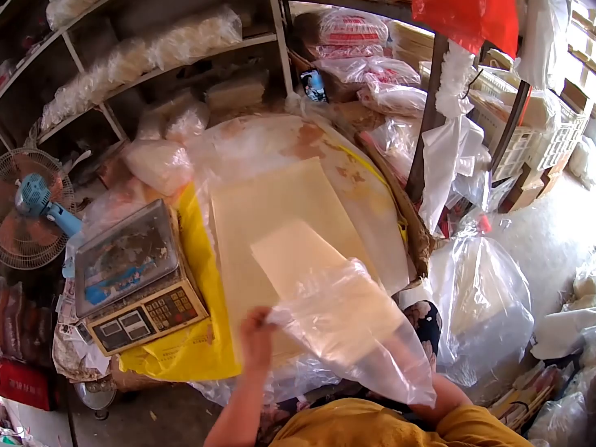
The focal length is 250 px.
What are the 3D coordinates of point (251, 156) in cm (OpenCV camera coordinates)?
(-14.6, -21.2, 76.3)

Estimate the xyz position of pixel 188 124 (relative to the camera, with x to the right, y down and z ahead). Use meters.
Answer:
(-0.417, -0.383, 0.848)

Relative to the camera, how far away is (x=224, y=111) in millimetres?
1104

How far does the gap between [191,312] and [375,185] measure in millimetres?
564

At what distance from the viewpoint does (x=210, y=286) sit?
532 mm

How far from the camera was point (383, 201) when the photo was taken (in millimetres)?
637

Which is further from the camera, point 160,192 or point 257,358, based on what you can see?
point 160,192

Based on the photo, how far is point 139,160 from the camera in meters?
0.649

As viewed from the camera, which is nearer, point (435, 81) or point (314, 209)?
point (435, 81)

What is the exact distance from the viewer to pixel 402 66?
0.864 metres

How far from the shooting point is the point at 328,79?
35.01 inches

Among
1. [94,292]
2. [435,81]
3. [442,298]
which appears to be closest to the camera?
[435,81]

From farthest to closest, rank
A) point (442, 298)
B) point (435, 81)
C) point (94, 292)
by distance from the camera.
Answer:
point (442, 298)
point (94, 292)
point (435, 81)

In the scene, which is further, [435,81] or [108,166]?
[108,166]

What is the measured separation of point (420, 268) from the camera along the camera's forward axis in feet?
1.889

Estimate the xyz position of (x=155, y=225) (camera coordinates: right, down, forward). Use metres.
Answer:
(-0.345, 0.005, 0.541)

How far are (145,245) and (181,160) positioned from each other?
297mm

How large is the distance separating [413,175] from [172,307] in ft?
2.084

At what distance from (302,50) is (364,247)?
0.998 m

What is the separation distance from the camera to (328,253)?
0.384 meters

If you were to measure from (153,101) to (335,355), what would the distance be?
144.2 cm

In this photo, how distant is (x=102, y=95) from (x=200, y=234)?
65.7cm

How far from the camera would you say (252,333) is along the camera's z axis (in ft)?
1.182
